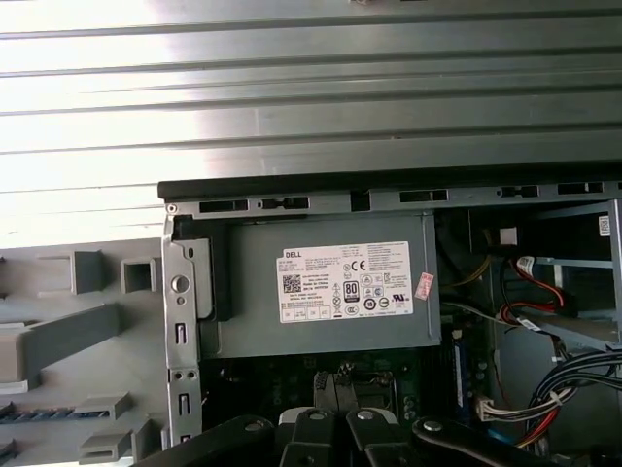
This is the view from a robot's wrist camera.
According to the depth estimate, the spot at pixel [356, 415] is eleven centimetres from the camera.
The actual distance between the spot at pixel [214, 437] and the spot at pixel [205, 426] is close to fourteen centimetres.
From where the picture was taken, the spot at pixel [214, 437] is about nine centimetres away.
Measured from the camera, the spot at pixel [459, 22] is thirty-nine centimetres away.
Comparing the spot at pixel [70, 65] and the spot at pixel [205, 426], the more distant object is the spot at pixel [70, 65].
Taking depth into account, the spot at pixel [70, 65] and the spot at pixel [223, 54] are fifteen centimetres apart.
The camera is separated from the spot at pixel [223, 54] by thirty-eight centimetres.
